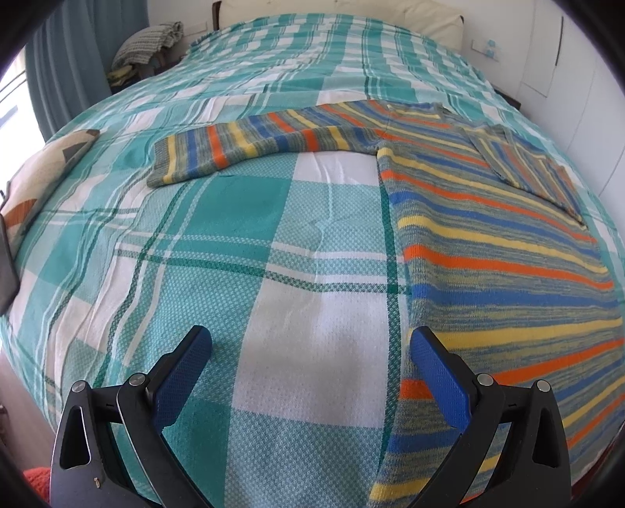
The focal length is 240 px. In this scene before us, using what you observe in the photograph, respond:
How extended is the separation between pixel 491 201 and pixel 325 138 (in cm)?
17.3

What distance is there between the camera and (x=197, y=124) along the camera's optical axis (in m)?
0.262

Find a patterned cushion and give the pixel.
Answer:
(39, 179)

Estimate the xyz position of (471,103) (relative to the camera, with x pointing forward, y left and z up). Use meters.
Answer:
(0.342, -0.340, 0.326)

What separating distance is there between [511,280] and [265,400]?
176mm

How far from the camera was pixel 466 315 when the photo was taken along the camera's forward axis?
11.6cm

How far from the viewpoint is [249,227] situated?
6.32 inches

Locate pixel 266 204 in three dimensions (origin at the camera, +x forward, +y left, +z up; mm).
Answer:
(173, 32, 40)

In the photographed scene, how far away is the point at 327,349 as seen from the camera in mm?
114

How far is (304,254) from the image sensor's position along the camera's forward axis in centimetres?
14.7

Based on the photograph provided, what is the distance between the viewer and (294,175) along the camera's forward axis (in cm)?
19.3

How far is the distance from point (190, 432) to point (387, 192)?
0.683ft

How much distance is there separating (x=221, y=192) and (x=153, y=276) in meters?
0.087

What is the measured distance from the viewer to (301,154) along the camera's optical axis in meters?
0.209

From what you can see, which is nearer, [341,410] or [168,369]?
[168,369]

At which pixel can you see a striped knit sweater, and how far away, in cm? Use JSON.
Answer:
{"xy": [488, 242], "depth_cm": 14.9}

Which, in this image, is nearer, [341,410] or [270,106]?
[341,410]

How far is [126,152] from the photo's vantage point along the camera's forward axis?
0.780 ft

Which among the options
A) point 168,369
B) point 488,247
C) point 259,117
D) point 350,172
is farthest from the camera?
point 259,117
